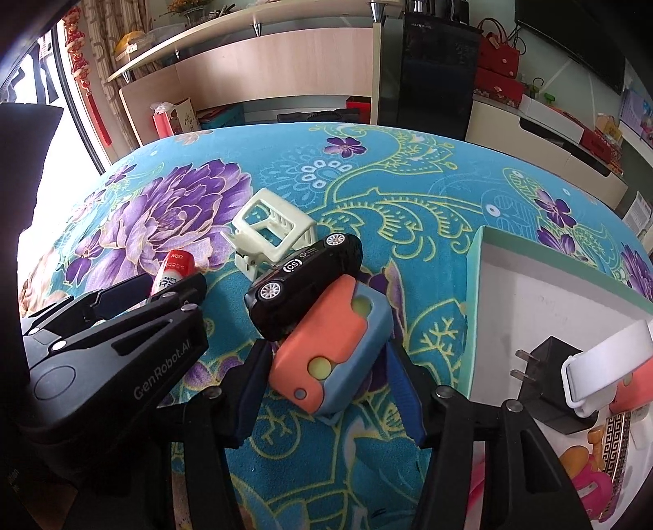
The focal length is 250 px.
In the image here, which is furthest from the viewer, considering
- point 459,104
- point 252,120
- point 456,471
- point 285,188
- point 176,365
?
point 252,120

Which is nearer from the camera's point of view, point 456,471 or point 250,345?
point 456,471

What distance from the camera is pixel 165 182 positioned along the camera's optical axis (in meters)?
0.239

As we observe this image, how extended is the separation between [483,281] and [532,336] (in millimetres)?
51

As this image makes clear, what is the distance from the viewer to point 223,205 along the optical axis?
199 mm

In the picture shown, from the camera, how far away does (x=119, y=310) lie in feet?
0.400

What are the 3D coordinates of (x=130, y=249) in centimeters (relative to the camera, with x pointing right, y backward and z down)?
(-18.0, -17.9, -2.9)

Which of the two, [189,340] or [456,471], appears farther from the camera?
[189,340]

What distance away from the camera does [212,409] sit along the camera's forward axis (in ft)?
0.209

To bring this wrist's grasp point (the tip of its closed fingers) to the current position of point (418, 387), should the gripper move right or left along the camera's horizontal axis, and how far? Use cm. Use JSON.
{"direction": "right", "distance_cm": 3.1}

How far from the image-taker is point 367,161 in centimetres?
21.6

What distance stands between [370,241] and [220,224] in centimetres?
11.9

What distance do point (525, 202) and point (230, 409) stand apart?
11.31 inches

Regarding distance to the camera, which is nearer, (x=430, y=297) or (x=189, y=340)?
(x=189, y=340)

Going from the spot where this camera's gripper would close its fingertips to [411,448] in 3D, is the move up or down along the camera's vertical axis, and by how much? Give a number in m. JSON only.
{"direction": "down", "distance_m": 0.044}

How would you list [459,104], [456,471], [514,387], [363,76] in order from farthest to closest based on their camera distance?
[363,76], [459,104], [514,387], [456,471]

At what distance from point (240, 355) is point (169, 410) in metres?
0.064

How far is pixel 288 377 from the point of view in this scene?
0.338ft

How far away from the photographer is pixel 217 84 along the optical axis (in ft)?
3.362

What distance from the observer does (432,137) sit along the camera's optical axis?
9.73 inches

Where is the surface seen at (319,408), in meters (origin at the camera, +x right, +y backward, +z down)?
(-0.002, -0.098, 0.055)

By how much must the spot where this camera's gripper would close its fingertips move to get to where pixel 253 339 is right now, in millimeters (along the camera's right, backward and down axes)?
(-41, -3, -4)

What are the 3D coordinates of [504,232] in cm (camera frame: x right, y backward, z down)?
(11.6, -12.9, -3.1)

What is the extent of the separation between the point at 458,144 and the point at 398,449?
0.315 m

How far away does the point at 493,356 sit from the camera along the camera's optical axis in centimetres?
11.3

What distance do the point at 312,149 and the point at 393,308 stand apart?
18.8 centimetres

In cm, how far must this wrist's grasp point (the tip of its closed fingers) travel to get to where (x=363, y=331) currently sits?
2.5
